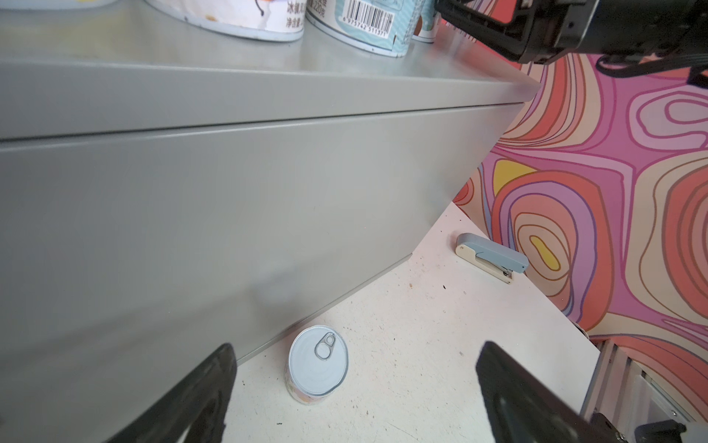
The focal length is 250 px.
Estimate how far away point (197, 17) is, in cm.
9.8
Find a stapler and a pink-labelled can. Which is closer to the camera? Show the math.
Stapler: at (492, 257), depth ≈ 55.7 cm
Pink-labelled can: at (318, 357), depth ≈ 30.5 cm
Comparison: 30.5 < 55.7
Closer: pink-labelled can
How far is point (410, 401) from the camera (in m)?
0.36
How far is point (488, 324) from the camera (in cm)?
48.9
